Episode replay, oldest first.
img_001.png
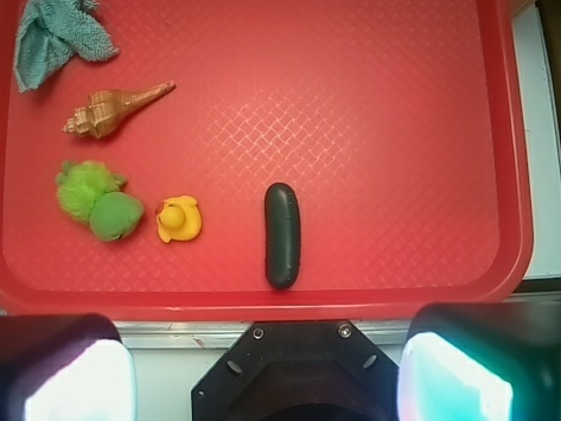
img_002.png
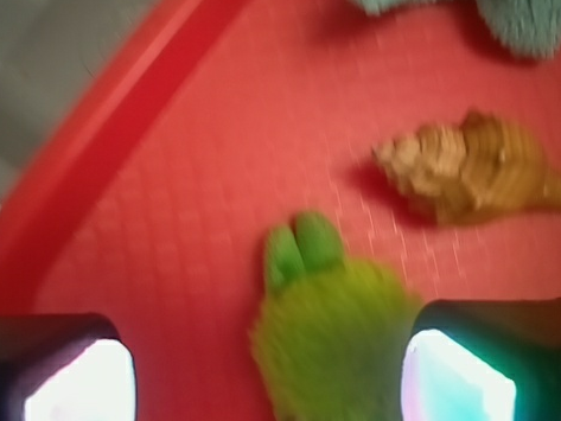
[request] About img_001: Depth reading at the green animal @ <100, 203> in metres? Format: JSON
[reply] {"result_m": 0.256}
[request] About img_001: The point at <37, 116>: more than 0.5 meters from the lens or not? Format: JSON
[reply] {"result": false}
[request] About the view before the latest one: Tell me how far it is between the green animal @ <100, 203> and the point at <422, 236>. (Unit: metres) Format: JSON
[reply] {"result_m": 0.233}
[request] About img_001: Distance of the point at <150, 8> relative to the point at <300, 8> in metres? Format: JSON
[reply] {"result_m": 0.121}
